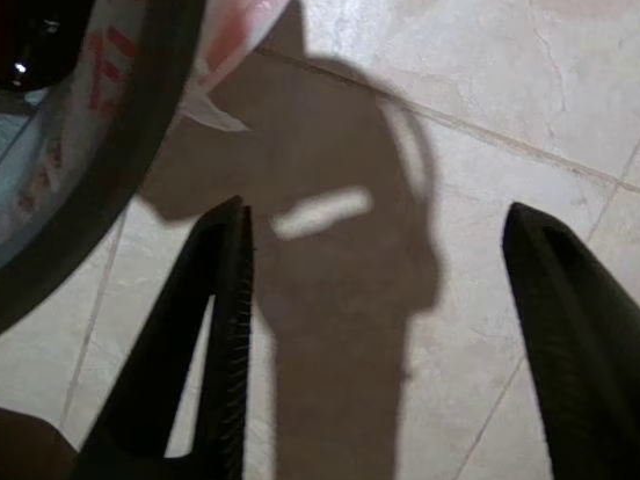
1. Roughly how far is the surface at 357,85 from the surface at 453,468 in the actual scene? I need it in metres.
About 0.319 m.
2. depth from camera for the surface at 179,208
I need it in metres.
About 0.475 m.
3. How far is the surface at 292,42 from where the picture was taken? I need it in metres.
About 0.442 m.
4. the camera and the surface at 453,468 less than 0.3 m apart?
No.
5. At what distance from the camera does the surface at 357,85 appear? I need it in metres.
About 0.457 m.
6. Checking: how far is the surface at 457,17 from my camera right now? I need it in metres.
About 0.448 m.
7. What's the range from the camera to the surface at 267,204? I need it in metres.
About 0.482 m.
